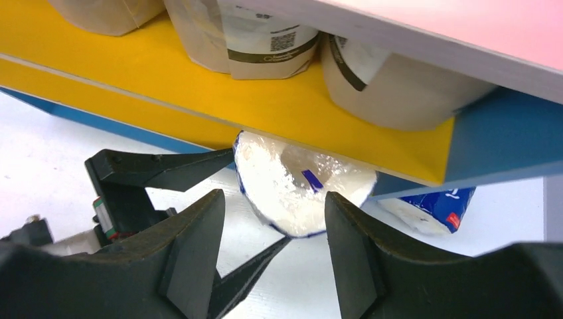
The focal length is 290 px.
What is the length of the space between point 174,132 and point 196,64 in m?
0.145

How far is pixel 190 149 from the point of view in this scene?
461 millimetres

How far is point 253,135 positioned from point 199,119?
5.65 inches

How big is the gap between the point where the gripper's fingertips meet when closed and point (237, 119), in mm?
73

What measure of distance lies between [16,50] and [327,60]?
0.716ft

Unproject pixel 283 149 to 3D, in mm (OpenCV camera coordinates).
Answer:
(3, -7, 217)

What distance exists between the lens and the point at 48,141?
1.511 ft

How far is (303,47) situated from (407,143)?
9.9 centimetres

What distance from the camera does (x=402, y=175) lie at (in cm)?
20.6

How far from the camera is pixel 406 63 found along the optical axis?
133 millimetres

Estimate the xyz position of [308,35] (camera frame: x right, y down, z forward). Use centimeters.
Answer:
(1.7, -7.3, 17.0)

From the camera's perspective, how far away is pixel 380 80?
0.153 meters

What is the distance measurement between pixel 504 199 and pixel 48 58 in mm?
632

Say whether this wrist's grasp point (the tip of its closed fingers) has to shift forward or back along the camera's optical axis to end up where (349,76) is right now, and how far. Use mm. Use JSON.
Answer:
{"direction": "forward", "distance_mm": 19}

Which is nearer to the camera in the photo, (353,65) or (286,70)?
(353,65)

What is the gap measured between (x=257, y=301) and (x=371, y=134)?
0.340m

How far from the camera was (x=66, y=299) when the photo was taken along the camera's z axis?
4.3 cm

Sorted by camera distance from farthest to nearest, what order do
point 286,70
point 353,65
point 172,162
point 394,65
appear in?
point 172,162
point 286,70
point 353,65
point 394,65

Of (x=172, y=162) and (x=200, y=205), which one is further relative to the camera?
(x=172, y=162)

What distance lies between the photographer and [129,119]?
1.087 feet

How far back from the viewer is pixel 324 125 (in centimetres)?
20.3

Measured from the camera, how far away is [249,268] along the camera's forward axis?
0.220 m

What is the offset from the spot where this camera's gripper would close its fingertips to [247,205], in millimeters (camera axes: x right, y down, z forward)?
(-48, 55, 311)

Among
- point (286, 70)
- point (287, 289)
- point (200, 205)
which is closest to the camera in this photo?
point (200, 205)

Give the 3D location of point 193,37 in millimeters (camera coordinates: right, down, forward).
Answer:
(-53, -75, 178)

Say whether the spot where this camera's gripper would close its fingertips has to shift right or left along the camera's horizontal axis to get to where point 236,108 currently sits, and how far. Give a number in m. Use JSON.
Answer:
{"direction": "left", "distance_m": 0.027}

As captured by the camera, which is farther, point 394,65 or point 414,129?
point 414,129
